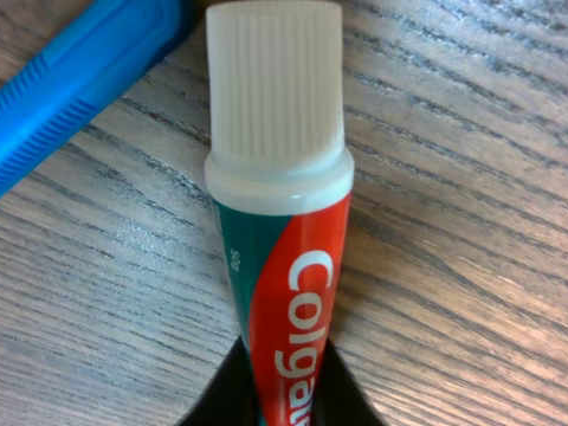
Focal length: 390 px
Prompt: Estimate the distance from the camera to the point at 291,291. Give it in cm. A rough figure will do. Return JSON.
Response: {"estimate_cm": 6}

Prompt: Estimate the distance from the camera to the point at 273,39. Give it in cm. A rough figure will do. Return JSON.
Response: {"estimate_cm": 5}

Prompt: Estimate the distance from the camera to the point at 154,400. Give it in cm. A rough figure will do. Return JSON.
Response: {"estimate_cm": 11}

